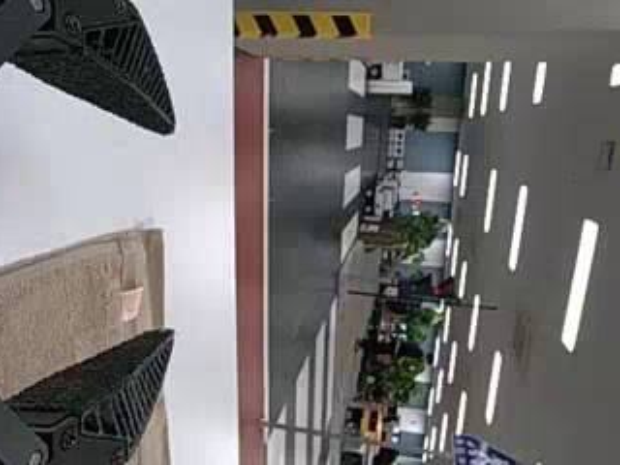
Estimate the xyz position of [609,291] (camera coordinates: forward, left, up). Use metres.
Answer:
(3.237, -2.434, -0.482)

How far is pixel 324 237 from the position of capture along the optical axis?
5515 mm

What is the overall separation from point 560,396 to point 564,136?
9.166 feet

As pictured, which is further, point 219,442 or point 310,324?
point 310,324

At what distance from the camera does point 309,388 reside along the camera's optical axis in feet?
17.223

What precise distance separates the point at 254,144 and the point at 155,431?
2.579 m

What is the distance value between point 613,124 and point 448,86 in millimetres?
9485

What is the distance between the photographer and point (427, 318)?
1275.4 cm

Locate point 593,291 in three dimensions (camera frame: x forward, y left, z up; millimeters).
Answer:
(3518, -2500, -522)

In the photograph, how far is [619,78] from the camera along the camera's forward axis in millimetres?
3291

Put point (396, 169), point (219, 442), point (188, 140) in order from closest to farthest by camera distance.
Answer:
1. point (188, 140)
2. point (219, 442)
3. point (396, 169)

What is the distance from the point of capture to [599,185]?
3.577 metres

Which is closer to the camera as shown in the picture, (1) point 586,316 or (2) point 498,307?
(1) point 586,316

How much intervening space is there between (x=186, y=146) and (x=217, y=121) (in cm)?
7.7

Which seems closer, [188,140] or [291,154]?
[188,140]

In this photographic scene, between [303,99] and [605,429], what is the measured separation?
147.90 inches

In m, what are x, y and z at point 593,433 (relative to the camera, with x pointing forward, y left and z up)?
(3.297, -2.346, -1.662)

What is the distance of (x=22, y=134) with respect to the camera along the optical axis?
268mm

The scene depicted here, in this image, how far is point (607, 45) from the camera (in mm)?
1875

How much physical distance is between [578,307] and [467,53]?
2.778 metres

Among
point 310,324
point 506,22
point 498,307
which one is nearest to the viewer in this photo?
point 506,22

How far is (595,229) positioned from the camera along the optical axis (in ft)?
11.605

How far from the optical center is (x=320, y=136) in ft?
15.717
